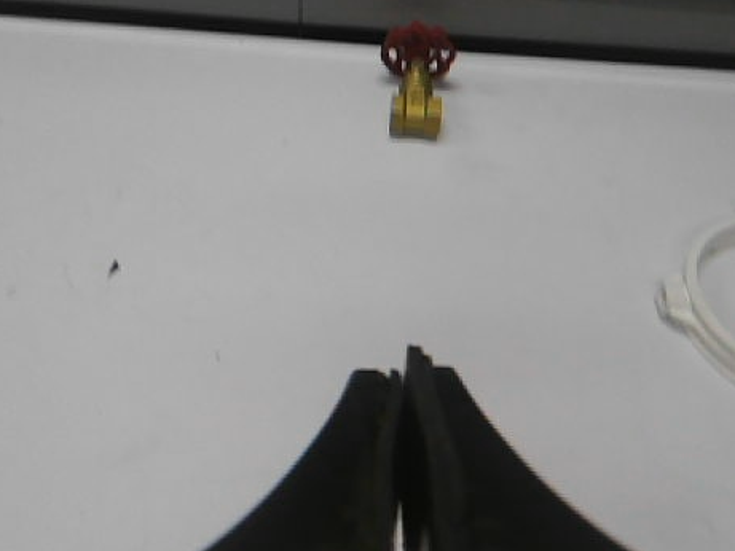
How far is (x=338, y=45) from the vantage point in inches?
23.19

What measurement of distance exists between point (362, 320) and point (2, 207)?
222 millimetres

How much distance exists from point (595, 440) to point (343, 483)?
32.0 cm

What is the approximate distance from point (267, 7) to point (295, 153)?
144 mm

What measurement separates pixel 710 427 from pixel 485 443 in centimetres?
33.3

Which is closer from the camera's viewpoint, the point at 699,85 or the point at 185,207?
the point at 185,207

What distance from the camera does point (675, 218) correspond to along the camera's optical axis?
0.486m

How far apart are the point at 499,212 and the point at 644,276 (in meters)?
0.094

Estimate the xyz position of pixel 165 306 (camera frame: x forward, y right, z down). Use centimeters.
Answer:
(42.3, -10.7, 1.6)

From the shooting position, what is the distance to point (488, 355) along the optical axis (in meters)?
0.411

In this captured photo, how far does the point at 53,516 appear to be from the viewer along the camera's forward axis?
34.7 centimetres

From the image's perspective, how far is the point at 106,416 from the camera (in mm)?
379

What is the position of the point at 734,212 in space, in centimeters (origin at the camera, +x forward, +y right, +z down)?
(49.3, 23.5, -4.0)

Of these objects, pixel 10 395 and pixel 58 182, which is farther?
pixel 58 182

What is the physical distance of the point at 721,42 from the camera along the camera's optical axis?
0.584 metres

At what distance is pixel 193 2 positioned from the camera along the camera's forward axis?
582 millimetres

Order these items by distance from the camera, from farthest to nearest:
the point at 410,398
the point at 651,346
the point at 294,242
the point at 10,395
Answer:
the point at 294,242 → the point at 651,346 → the point at 10,395 → the point at 410,398

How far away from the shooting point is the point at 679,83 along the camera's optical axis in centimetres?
57.9

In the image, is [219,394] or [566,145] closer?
[219,394]

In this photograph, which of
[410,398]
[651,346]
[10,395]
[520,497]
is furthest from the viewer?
[651,346]

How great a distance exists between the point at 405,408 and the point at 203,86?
467mm

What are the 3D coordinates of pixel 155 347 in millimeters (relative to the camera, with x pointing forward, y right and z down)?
(405, -107, 37)

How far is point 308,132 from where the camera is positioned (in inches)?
20.63
